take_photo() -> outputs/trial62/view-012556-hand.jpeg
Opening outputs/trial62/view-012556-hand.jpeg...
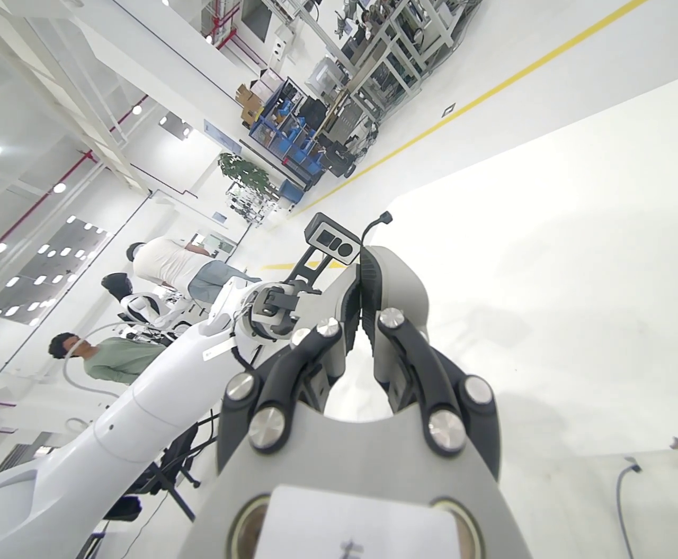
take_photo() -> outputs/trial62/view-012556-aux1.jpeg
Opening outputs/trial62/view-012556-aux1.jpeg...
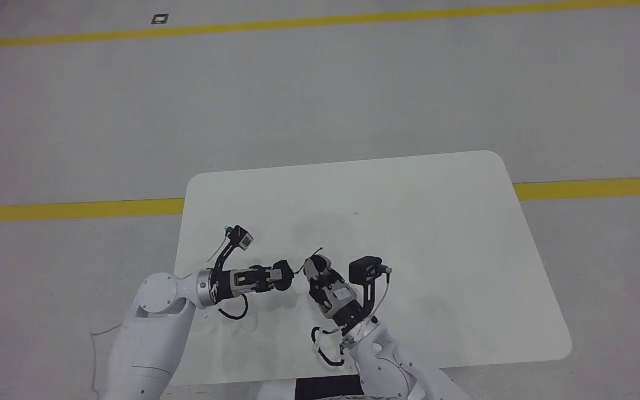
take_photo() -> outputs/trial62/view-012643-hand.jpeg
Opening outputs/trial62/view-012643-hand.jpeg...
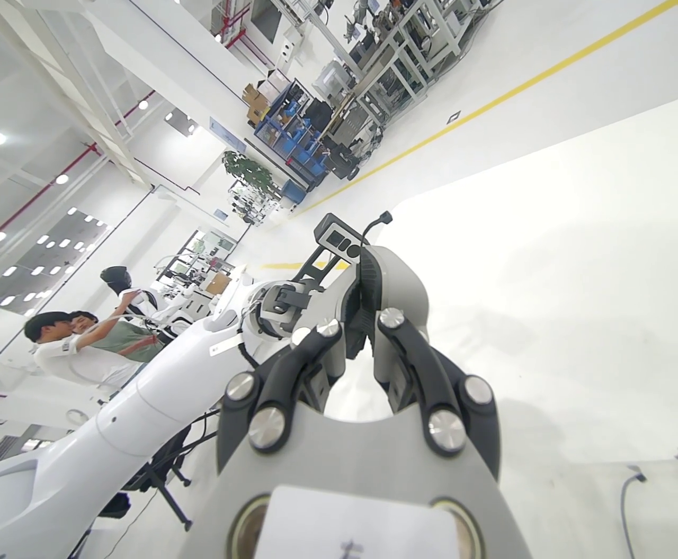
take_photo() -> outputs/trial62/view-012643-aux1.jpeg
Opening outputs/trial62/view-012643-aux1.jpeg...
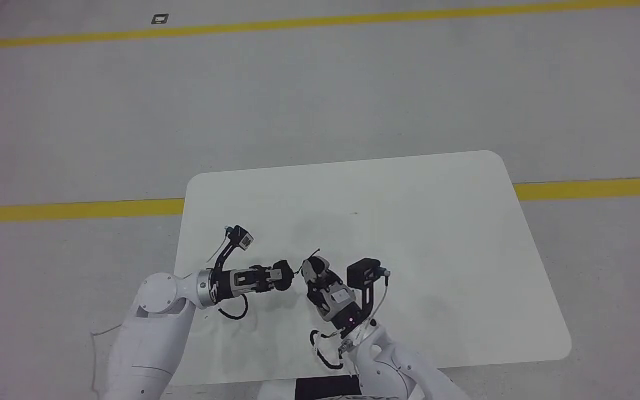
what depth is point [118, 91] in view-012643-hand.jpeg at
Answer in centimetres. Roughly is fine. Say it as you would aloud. four hundred eighty-eight centimetres
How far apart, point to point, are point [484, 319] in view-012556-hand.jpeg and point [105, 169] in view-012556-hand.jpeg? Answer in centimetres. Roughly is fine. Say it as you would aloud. eight hundred forty-five centimetres
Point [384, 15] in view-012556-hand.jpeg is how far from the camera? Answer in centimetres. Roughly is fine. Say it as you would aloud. three hundred nine centimetres
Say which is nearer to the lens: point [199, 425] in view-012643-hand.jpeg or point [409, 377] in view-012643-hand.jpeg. point [409, 377] in view-012643-hand.jpeg
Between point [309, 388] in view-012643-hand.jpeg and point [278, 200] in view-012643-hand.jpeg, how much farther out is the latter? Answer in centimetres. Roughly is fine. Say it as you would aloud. five hundred twenty-six centimetres
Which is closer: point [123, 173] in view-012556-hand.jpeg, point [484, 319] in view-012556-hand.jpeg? point [484, 319] in view-012556-hand.jpeg
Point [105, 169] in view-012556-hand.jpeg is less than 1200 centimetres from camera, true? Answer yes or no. yes
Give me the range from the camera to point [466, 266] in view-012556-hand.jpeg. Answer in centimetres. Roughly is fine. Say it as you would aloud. thirty-six centimetres
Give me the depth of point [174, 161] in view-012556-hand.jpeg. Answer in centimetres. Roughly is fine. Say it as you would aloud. five hundred seventy-seven centimetres
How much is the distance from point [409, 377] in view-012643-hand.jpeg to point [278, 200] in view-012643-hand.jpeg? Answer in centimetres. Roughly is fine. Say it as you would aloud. five hundred seventy-five centimetres
